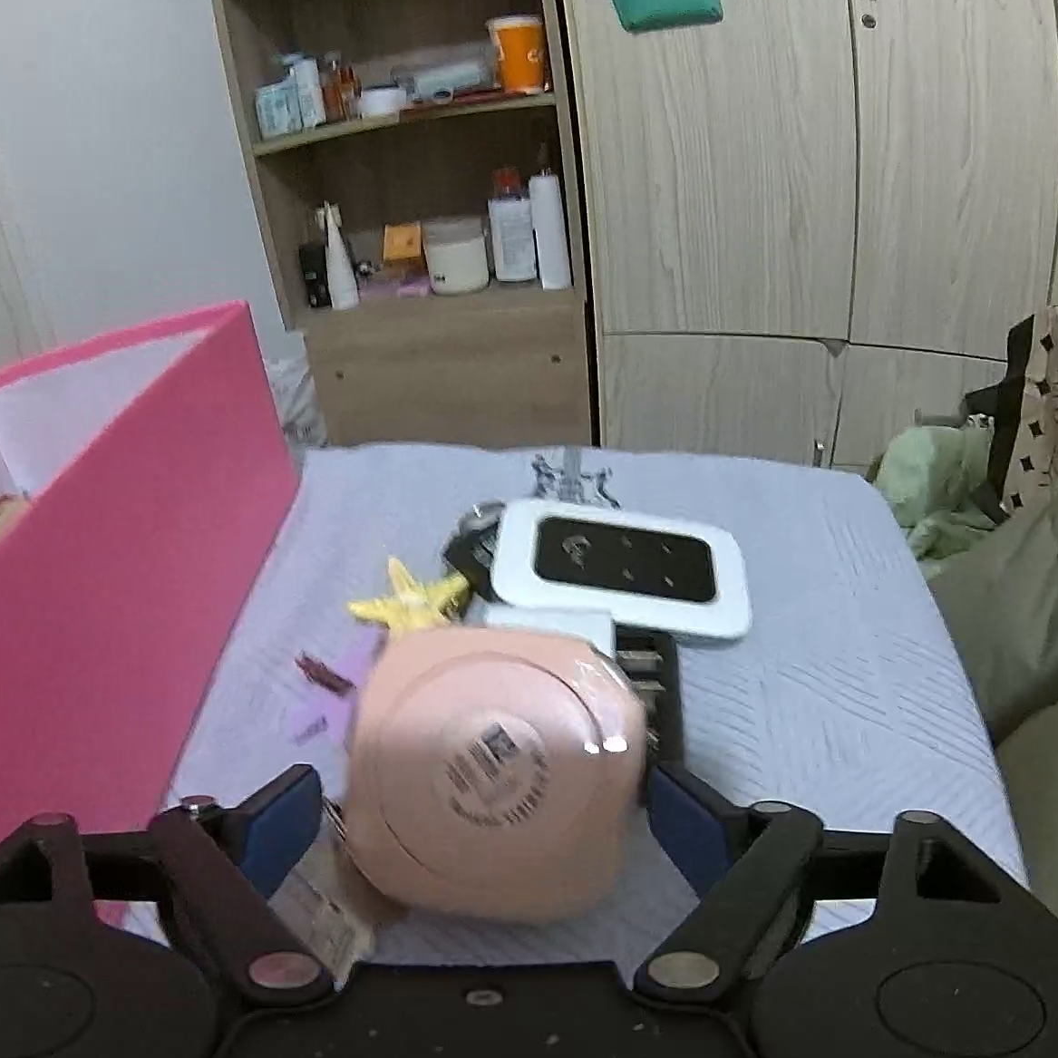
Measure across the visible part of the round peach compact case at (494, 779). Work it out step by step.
Physical size ≈ 7.0 cm
Edges: (481, 916), (509, 630)
Apparent size = √((509 - 481)² + (916 - 630)²) = 287 px
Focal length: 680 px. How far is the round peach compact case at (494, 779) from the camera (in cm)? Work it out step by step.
Distance from the camera = focal length · physical size / apparent size = 680 · 7.0 / 287 = 16.6 cm
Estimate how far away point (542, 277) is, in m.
0.95
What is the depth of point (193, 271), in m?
1.24
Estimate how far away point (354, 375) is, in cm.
104.0
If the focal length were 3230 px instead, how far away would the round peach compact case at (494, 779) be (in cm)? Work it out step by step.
Distance from the camera = focal length · physical size / apparent size = 3230 · 7.0 / 287 = 78.8 cm
